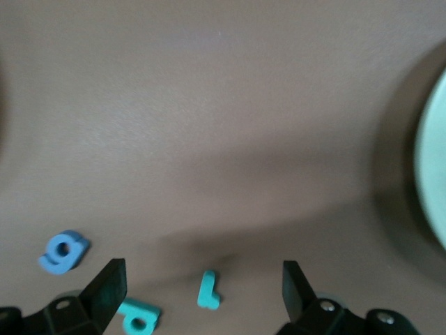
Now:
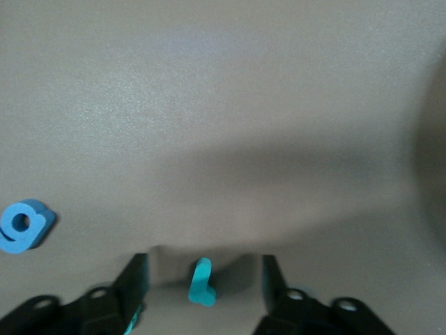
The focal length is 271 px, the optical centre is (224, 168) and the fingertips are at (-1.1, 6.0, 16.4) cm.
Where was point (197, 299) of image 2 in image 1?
[205, 303]
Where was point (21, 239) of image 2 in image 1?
[63, 263]
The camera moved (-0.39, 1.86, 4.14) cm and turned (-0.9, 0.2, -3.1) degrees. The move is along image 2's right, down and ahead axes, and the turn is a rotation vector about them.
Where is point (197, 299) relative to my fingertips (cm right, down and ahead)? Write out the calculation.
In image 1: (205, 303)
Lens distortion: small
Without the rotation = (205, 303) rotated by (0.9, -0.2, 3.1) degrees = (197, 297)
Disparity in y = 297 - 299 = -2 px, too small to triangulate
Depth by eye ≈ 15.8 cm
Right of the camera = (x - centre x) * depth / focal length = (197 - 224) * 15.8 / 271 = -1.6 cm
Down from the camera = (y - centre y) * depth / focal length = (299 - 168) * 15.8 / 271 = 7.6 cm
From the fingertips = (right, down, depth) - fingertips = (-1.6, 7.6, 15.8) - (-1.1, 6.0, 16.4) = (-0.5, 1.6, -0.6) cm
Between the fingers? maybe
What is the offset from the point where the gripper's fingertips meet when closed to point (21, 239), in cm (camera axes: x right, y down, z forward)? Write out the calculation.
In image 1: (63, 263)
Lens distortion: small
Without the rotation = (63, 263) rotated by (0.9, -0.2, 3.1) degrees = (58, 250)
Disparity in x = 58 - 21 = 37 px
Pixels from centre = 58 - 224 = -166 px
Depth = (focal length * move right - pixels from centre * move ahead) / disparity = (271 * (-0.39) - (-166) * 4.14) / 37 = (-105.69 - (-687.24)) / 37 = 581.55 / 37 = 15.7 cm
Right of the camera ≈ -11.9 cm
Down from the camera ≈ 4.2 cm
From the fingertips = (right, down, depth) - fingertips = (-11.9, 4.2, 15.7) - (-1.1, 6.0, 16.4) = (-10.8, -1.8, -0.7) cm
Between the fingers? no
